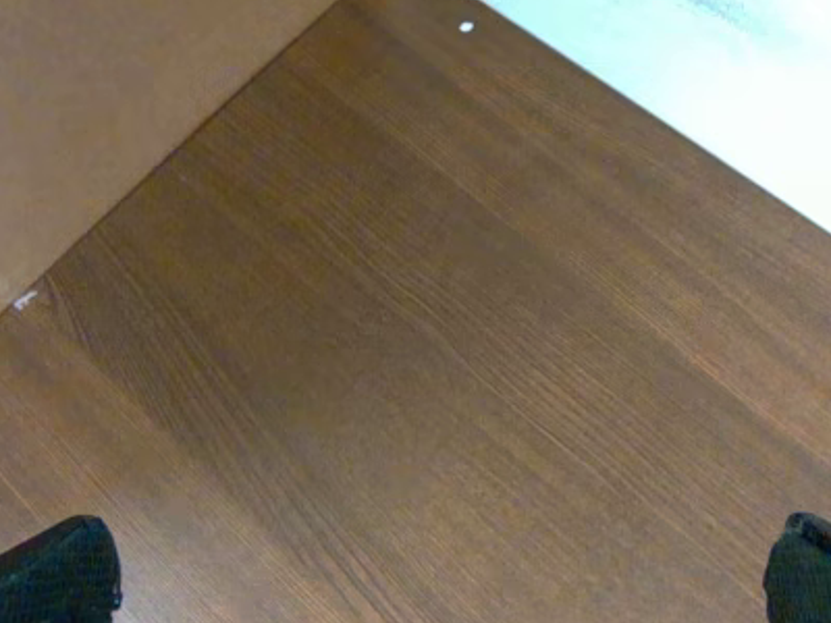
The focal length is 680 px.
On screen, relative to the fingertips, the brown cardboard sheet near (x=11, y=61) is higher.
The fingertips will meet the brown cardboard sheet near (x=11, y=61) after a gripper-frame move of 26 cm left, 3 cm up and 34 cm forward.
